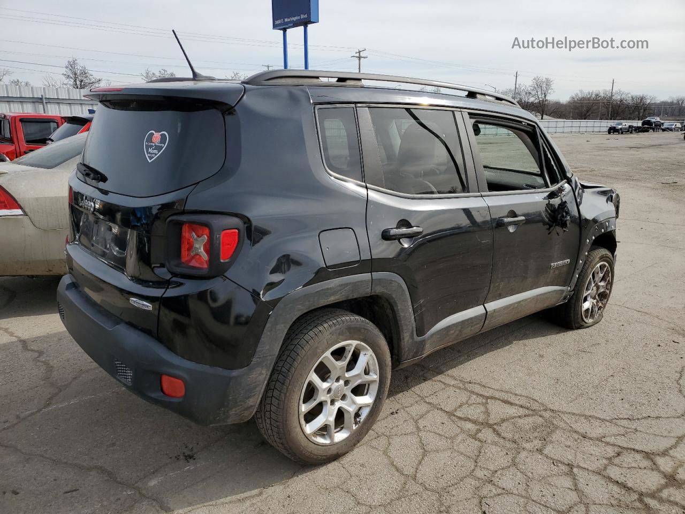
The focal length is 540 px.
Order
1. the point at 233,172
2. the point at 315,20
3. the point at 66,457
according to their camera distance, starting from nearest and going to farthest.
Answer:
1. the point at 233,172
2. the point at 66,457
3. the point at 315,20

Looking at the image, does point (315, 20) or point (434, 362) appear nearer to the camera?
point (434, 362)

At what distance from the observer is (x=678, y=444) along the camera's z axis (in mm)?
2967

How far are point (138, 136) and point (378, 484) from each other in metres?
2.05

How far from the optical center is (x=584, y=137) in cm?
5159

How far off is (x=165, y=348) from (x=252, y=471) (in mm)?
847

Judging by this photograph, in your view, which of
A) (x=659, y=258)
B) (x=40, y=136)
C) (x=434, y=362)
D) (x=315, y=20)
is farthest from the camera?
(x=315, y=20)

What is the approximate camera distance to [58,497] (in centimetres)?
249

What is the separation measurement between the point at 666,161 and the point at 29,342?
24.7m

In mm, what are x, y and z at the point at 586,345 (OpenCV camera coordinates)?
(1951, 709, 4297)

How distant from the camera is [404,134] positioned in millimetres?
3096

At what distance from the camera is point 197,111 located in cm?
242

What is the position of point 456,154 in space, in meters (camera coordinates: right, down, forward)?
(0.70, -0.63, 3.30)

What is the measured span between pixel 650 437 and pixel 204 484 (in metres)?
2.45

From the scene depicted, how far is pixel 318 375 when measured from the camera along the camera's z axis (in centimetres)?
271

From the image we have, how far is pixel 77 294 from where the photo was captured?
114 inches

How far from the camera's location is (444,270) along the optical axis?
3078 mm

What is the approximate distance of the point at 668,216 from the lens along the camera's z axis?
10070mm

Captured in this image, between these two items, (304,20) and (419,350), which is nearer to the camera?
(419,350)

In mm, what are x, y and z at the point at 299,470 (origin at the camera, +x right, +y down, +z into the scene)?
(-218, 1091, 2746)

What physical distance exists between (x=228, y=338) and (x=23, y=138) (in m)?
10.7

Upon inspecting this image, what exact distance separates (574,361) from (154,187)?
127 inches

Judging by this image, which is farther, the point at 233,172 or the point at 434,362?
the point at 434,362
